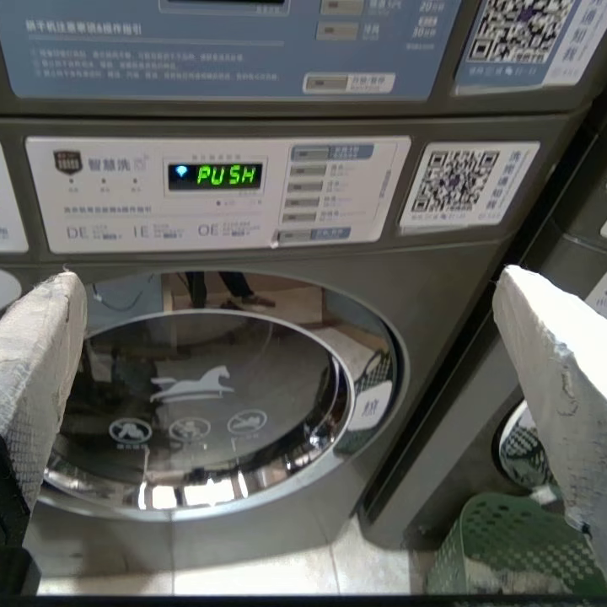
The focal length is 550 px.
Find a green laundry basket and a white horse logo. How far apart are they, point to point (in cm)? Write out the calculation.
Green laundry basket: at (512, 550), depth ≈ 106.4 cm
White horse logo: at (190, 389), depth ≈ 65.5 cm
Offset in the image plane ≈ 70.1 cm
Depth offset = 106.4 − 65.5 = 40.9 cm
Straight-line distance = √(offset in the image plane² + depth offset²) = √(70.1² + 40.9²) = 81.2 cm
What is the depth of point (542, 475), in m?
0.889
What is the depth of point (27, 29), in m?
0.321
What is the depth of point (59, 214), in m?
0.424
